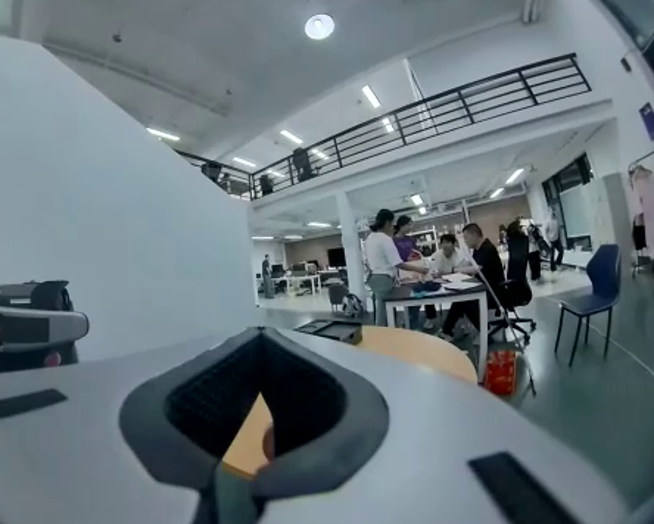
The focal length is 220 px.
| foreground pick, pixel <176, 271> vs pixel <261, 421> | Pixel <261, 421> |
| camera range to pixel <114, 262> | 4.0 feet |
| deeper of pixel <257, 155> and pixel <173, 93> | Pixel <257, 155> |
| camera depth of pixel <430, 352> | 2.8 feet |
| pixel <243, 217> depth value | 10.3 feet |
| estimated 3D distance, pixel <430, 352> to pixel <261, 421> | 2.1 feet |
| pixel <173, 93> ↔ pixel <114, 262> distance | 15.3 feet |
